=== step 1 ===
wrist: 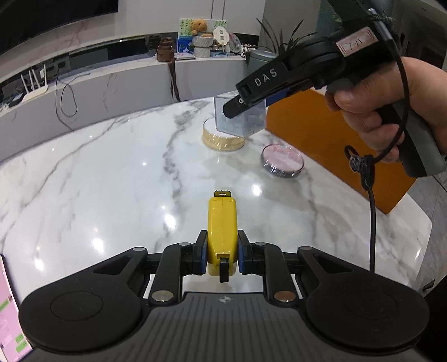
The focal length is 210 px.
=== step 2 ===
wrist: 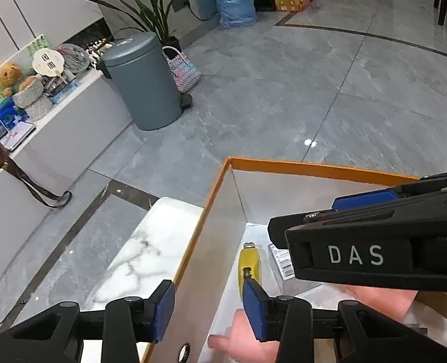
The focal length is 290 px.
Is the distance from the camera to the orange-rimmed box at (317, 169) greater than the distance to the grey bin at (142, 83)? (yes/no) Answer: No.
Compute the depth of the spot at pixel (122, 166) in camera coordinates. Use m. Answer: Maybe 1.158 m.
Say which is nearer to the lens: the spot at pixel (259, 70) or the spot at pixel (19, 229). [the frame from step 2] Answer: Closer: the spot at pixel (19, 229)
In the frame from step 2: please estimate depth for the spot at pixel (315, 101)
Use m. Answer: Depth: 1.164 m.
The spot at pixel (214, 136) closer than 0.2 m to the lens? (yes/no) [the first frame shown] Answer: No.
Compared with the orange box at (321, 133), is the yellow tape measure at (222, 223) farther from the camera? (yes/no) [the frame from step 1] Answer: No.
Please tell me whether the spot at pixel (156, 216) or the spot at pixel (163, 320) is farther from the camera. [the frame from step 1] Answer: I think the spot at pixel (156, 216).
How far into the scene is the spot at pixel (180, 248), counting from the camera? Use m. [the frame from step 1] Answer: 0.098 m, roughly.
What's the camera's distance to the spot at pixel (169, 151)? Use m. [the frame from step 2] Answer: The spot at pixel (169, 151) sits about 1.148 m away.
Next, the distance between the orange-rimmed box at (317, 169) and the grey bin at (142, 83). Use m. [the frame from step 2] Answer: roughly 1.015 m
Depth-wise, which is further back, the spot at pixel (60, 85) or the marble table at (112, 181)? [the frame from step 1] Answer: Farther: the spot at pixel (60, 85)
